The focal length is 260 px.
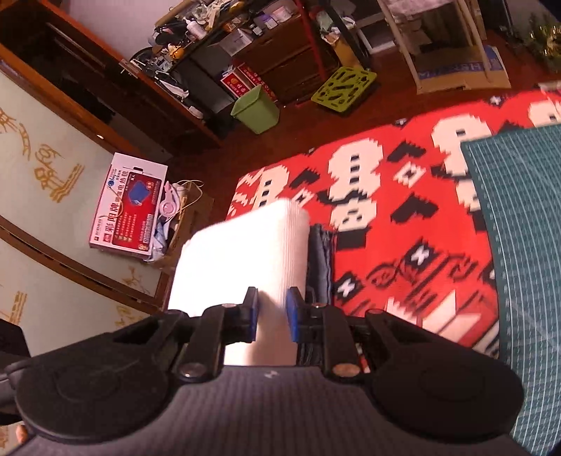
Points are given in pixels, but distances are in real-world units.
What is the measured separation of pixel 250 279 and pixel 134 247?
3.859 ft

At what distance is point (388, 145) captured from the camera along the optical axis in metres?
0.258

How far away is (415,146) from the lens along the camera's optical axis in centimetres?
23.3

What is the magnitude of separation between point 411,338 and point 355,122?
1198mm

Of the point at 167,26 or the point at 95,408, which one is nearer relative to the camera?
the point at 95,408

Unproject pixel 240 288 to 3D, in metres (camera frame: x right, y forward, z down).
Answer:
(-0.020, 0.178, 0.040)

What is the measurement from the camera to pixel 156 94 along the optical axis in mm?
1537

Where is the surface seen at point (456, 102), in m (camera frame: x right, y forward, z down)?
(0.753, 0.754, -0.516)

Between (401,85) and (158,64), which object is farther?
(158,64)

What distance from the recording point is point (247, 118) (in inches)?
58.91

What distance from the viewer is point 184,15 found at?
119.7 cm

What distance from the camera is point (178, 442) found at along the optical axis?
3.3 cm

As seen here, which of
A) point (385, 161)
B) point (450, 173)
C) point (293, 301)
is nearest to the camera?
point (293, 301)

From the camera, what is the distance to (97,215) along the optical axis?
3.595ft

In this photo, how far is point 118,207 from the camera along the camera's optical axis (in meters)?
1.165

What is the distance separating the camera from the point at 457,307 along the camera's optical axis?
0.143 meters

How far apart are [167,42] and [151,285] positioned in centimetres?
164.0

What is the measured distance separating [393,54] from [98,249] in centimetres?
198.0

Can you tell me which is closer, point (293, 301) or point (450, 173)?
point (293, 301)

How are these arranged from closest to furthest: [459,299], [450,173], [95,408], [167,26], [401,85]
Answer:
[95,408]
[459,299]
[450,173]
[401,85]
[167,26]

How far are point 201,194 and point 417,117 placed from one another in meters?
1.304

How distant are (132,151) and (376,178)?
1.481 m

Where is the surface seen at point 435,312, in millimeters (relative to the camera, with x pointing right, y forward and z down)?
(119, 153, 58)
